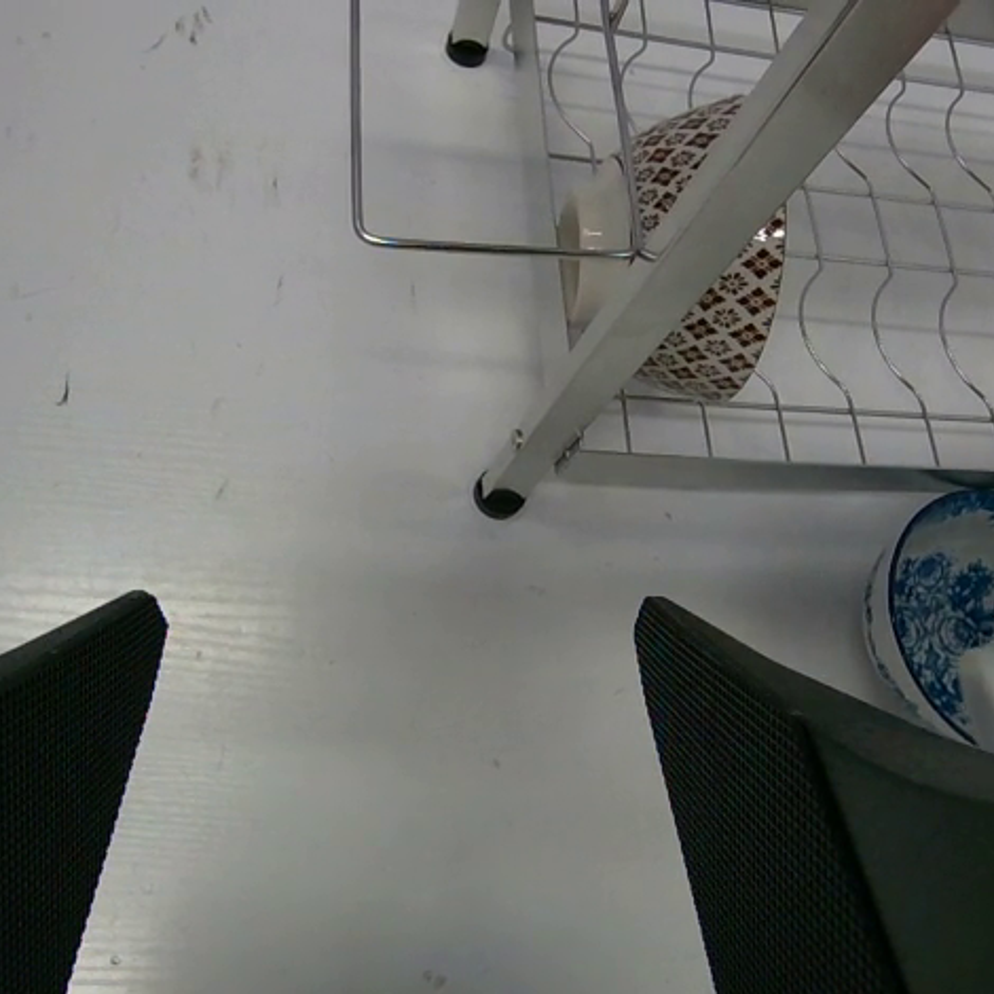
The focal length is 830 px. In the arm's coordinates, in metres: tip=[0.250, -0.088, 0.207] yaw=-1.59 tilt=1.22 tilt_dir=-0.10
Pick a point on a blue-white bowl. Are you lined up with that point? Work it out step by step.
Blue-white bowl: at (942, 580)
Going straight down, the gripper lands at: (310, 712)
Gap right in the image ~ 0.292 m
Gap up in the image ~ 0.069 m
Image right, in the arm's axes = (cos(yaw), sin(yaw)) = (cos(-1.59), sin(-1.59)) = (-0.019, -1.000)
Image up, in the arm's axes = (-sin(yaw), cos(yaw)) = (1.000, -0.019)
Move = gap right * image right + gap up * image up = 0.292 * (-0.019, -1.000) + 0.069 * (1.000, -0.019) = (0.063, -0.293) m
Target = tip + move = (0.250, -0.088) + (0.063, -0.293) = (0.313, -0.381) m
Distance to move = sqrt(0.063**2 + (-0.293)**2) = 0.300 m
Lined up (within 0.02 m)? 0.300 >= 0.02, so no
